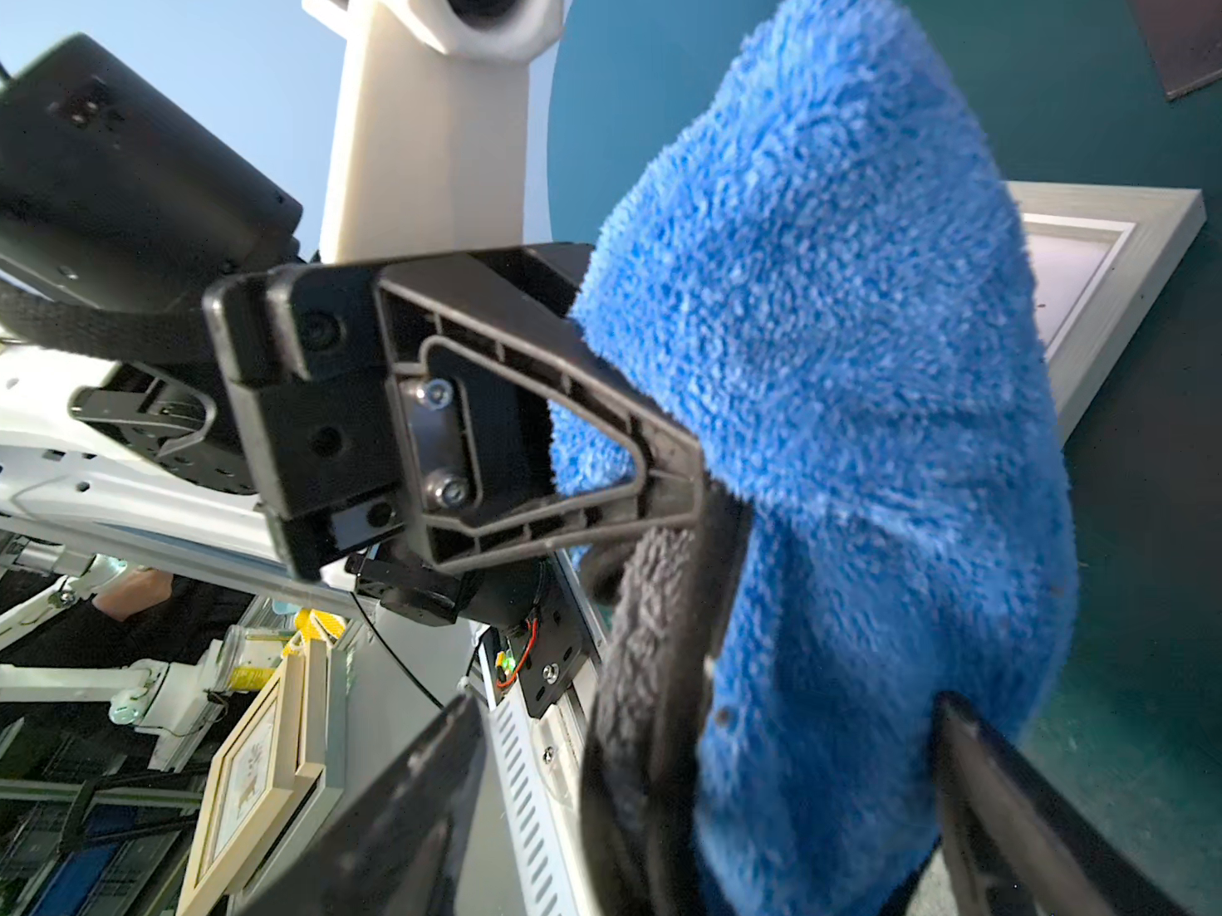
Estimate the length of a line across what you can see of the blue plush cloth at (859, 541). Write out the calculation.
Real span ≈ 12.1 cm
Endpoints: (744, 44), (931, 847)
Span in pixels = √((931 − 744)² + (847 − 44)²) = 824 px
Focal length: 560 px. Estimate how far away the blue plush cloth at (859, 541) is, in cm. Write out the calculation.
Distance = focal length × real span / span in pixels = 560 × 12.1 / 824 = 8.2 cm
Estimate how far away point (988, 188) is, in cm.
7.9
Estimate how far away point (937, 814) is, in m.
0.092
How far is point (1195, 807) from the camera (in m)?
0.189
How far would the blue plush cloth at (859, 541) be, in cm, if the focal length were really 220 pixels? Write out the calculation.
Distance = focal length × real span / span in pixels = 220 × 12.1 / 824 = 3.2 cm
